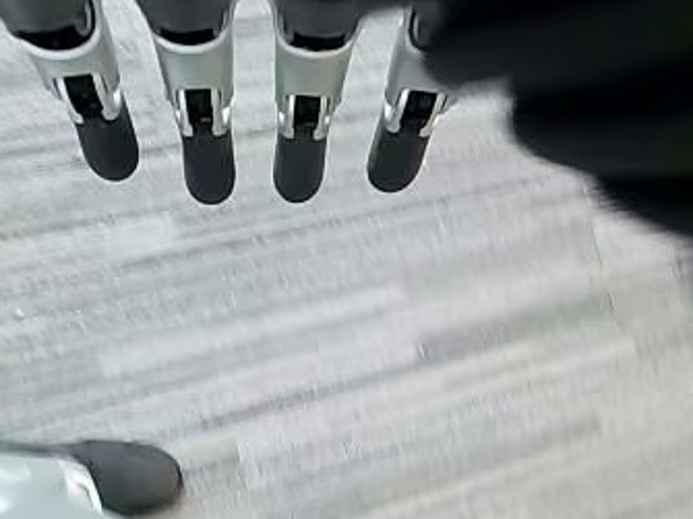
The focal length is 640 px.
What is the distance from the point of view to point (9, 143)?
583mm

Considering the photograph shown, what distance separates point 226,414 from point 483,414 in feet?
0.851

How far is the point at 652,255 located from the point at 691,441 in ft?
0.677

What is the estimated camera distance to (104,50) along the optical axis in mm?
120

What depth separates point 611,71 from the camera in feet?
0.220

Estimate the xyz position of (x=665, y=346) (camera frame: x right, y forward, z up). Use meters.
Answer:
(0.345, 0.729, -0.097)

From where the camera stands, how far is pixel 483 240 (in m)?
0.698

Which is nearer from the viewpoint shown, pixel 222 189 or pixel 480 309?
pixel 222 189

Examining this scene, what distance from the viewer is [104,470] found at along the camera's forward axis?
1.666ft

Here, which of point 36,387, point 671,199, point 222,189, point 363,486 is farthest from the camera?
point 363,486

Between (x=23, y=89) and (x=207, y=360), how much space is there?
0.300 metres

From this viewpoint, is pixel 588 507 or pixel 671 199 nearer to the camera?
pixel 671 199

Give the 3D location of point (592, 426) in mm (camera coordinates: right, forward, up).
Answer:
(256, 683, -177)

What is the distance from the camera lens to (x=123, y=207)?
23.53 inches

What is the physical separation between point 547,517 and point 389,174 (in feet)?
1.901

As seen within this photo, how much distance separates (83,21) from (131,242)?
1.677 feet

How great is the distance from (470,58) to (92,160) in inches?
4.53

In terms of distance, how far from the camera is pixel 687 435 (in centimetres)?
71.2

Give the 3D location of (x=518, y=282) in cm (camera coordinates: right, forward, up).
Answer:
(17.9, 69.8, -2.6)

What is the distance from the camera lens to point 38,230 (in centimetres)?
57.1

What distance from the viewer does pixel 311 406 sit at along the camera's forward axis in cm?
60.4

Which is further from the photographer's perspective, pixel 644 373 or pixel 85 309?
pixel 644 373

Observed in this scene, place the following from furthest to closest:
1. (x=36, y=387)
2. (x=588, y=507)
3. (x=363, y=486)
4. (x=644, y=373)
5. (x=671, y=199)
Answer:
(x=644, y=373)
(x=588, y=507)
(x=363, y=486)
(x=36, y=387)
(x=671, y=199)
